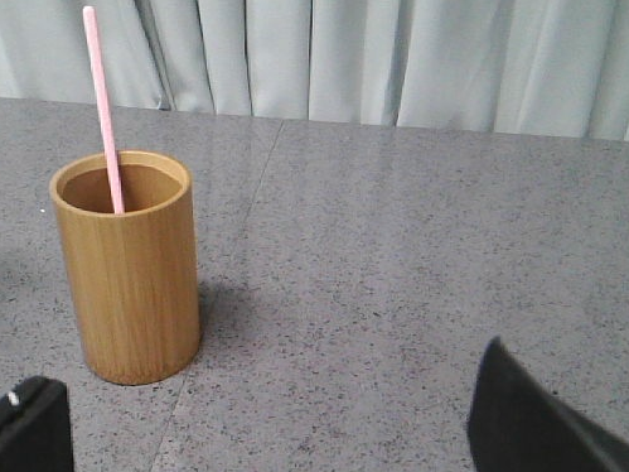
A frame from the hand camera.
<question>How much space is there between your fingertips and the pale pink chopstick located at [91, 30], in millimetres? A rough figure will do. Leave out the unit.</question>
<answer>295</answer>
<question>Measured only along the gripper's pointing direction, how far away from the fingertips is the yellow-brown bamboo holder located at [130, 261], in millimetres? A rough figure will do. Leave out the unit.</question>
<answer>225</answer>
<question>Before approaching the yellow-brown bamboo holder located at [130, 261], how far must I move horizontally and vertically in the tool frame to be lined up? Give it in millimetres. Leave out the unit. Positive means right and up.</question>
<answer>(-74, -59)</answer>
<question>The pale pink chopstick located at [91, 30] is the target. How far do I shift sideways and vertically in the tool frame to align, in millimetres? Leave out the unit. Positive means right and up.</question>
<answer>(-97, 61)</answer>
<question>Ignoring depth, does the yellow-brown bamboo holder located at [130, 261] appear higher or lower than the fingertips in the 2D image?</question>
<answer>higher</answer>
